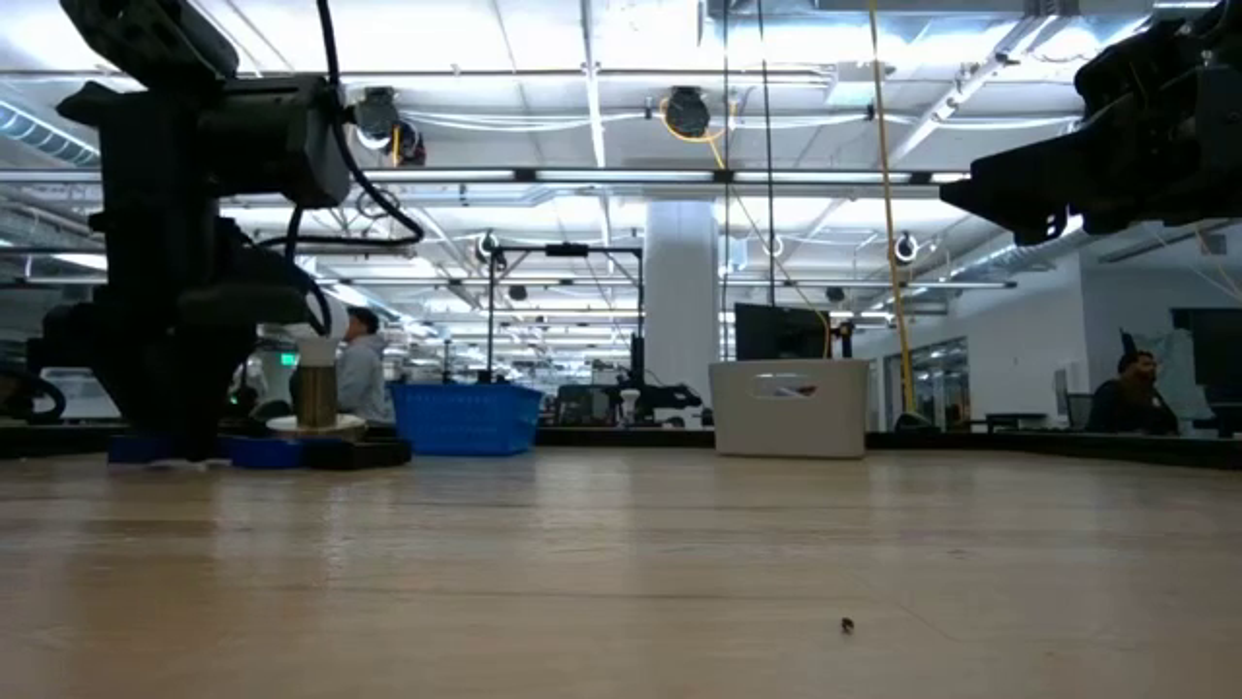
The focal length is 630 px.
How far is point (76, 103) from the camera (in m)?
0.363
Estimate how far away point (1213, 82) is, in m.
0.304
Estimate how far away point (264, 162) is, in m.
0.357
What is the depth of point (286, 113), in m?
0.351
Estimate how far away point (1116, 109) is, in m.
0.348
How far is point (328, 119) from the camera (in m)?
0.384
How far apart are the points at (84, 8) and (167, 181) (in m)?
0.106
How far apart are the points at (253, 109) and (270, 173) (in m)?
0.035
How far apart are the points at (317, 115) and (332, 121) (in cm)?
2.0
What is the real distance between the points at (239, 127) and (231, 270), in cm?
8.7
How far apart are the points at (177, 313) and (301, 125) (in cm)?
12.0
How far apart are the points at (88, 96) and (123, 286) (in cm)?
11.4
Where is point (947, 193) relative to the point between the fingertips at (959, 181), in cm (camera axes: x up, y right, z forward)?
-0.2, 0.4, 2.2
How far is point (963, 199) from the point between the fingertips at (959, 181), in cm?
2.6
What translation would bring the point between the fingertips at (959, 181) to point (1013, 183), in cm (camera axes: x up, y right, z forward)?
-1.0, 1.4, -3.3
